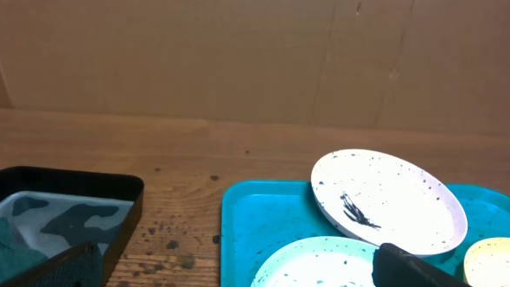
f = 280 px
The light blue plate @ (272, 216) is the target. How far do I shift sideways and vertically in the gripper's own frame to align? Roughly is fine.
right by 0.04 meters, down by 0.15 meters
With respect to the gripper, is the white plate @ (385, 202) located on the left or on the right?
right
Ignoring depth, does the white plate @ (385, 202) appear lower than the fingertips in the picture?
no
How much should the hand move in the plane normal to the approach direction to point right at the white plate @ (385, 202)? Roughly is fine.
right by 0.20 meters, down by 0.15 meters
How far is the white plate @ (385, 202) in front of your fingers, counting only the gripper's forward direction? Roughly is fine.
0.24 meters
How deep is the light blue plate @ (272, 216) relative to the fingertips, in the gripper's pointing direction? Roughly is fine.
0.21 meters
